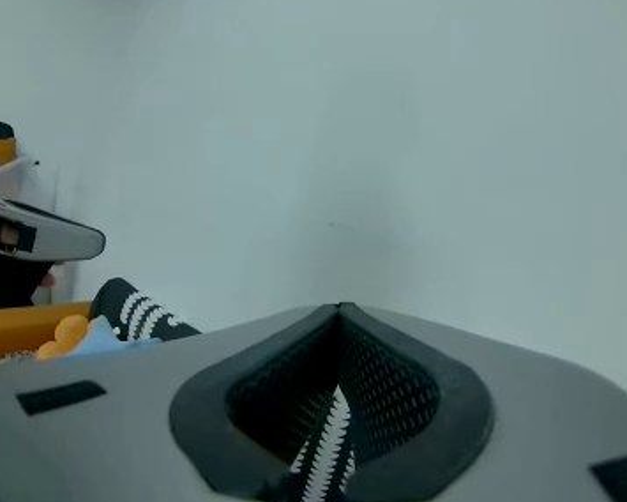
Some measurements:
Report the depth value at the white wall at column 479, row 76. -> Approx. 39.3 cm
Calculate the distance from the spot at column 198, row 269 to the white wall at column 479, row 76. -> Approx. 81.9 cm
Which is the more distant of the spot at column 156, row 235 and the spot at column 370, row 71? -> The spot at column 156, row 235
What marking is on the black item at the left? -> White jagged stripes
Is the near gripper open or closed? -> Closed at the tips
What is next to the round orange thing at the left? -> A light blue item
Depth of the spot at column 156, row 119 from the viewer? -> Approx. 81.4 cm
